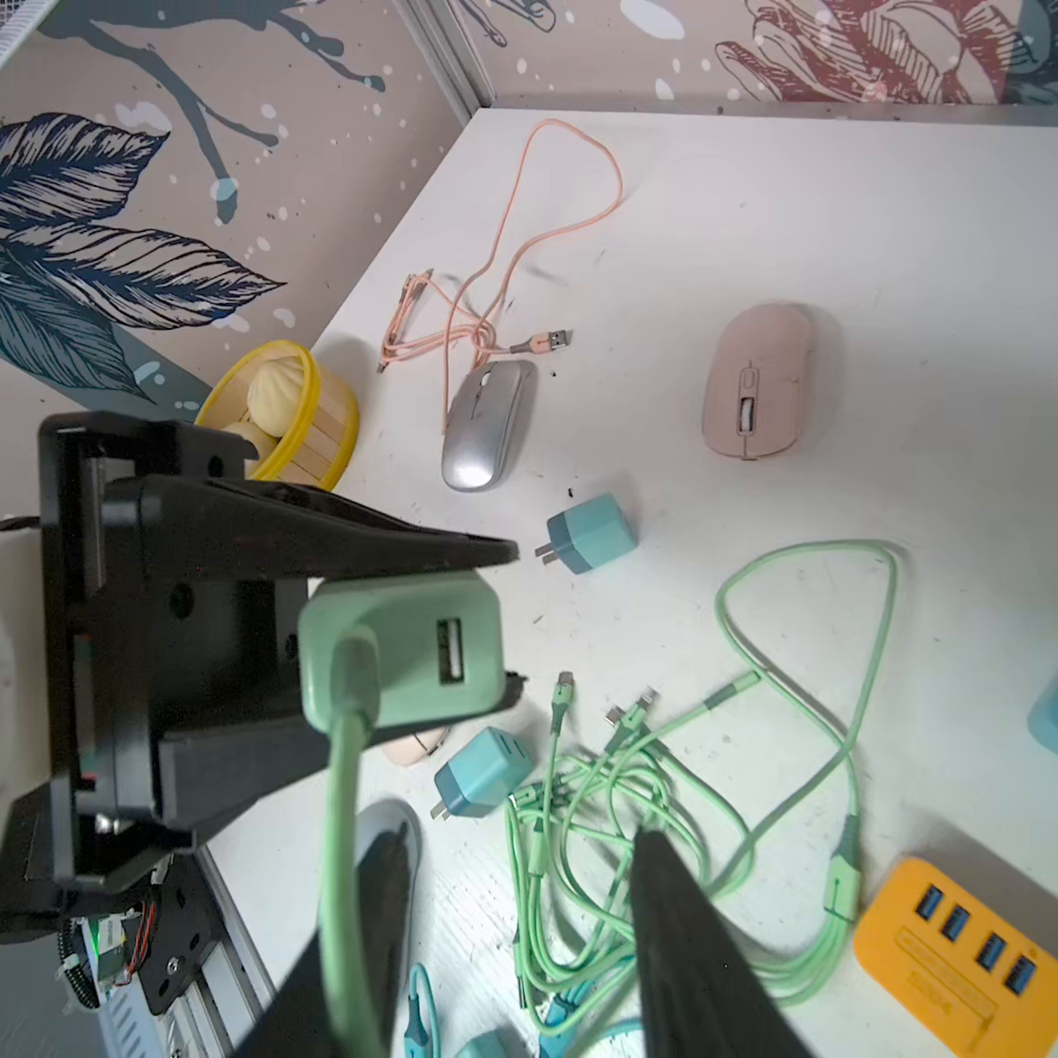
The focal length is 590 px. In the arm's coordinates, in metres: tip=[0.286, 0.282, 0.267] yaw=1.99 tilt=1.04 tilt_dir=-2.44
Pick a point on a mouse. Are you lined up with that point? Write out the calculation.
Mouse: pixel (754, 391)
Where the gripper would land if lowered straight down: (744, 875)
Offset right in the image ≈ 0.053 m
Offset up in the image ≈ 0.238 m
Image right, in the arm's axes = (cos(yaw), sin(yaw)) = (cos(1.99), sin(1.99)) = (-0.407, 0.913)
Image up, in the arm's axes = (-sin(yaw), cos(yaw)) = (-0.913, -0.407)
Move = offset right × image right + offset up × image up = 0.053 × (-0.407, 0.913) + 0.238 × (-0.913, -0.407) = (-0.239, -0.048) m
New position = tip + move = (0.286, 0.282) + (-0.239, -0.048) = (0.047, 0.234) m
Length of the move = √((-0.239)² + (-0.048)²) = 0.244 m
Lined up (within 0.02 m)? 0.244 ≥ 0.02, so no
